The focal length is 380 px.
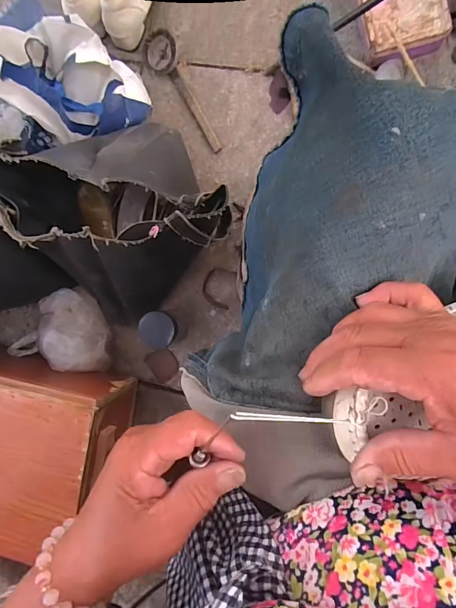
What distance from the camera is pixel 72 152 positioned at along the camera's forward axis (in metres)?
0.495

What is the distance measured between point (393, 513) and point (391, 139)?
0.212m

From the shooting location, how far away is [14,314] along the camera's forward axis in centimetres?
75.7

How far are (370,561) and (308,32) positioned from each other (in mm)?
324

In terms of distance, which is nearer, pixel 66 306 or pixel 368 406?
pixel 368 406

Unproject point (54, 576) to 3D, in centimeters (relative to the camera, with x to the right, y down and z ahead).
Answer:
(-9.5, 15.0, 21.0)

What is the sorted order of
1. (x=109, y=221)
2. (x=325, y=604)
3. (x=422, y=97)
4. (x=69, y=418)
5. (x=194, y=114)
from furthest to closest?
1. (x=194, y=114)
2. (x=109, y=221)
3. (x=69, y=418)
4. (x=422, y=97)
5. (x=325, y=604)

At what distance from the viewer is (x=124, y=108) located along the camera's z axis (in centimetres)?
64.6

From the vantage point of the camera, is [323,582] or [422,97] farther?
[422,97]

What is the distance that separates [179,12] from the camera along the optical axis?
681mm

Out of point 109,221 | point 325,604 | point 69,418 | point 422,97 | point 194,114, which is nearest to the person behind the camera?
point 325,604

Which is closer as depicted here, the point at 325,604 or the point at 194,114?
the point at 325,604

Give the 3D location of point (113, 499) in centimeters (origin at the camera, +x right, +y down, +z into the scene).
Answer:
(-6.2, 10.5, 20.6)

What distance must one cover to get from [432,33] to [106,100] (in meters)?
0.510

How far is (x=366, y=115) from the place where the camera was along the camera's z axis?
226mm

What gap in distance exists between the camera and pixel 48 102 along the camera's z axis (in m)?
0.567

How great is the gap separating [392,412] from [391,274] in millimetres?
85

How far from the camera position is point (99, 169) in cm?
49.1

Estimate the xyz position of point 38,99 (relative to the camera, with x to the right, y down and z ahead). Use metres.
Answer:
(-0.282, -0.304, 0.567)

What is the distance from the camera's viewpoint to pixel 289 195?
27.6 cm

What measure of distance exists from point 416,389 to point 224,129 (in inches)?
24.52

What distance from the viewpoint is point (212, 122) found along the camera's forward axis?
683 millimetres

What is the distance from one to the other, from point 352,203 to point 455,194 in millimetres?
71
